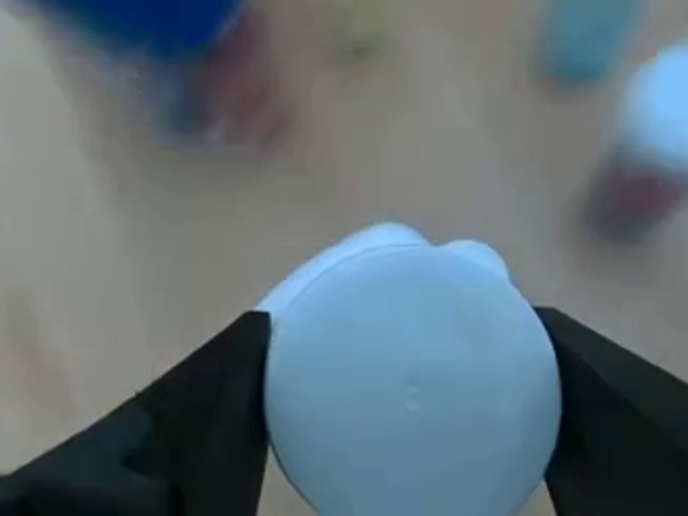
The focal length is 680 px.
which one closer to camera, the spot at (655, 213) or the white-capped bottle at (409, 394)? Reply in plain English. -> The white-capped bottle at (409, 394) is closest.
Camera distance of the spot at (457, 135)? Reply in plain English. -> I'd say 20.2 cm.
How far is the white-capped bottle at (409, 394) to the spot at (205, 502)? Reply in plain English. -> roughly 2.8 cm
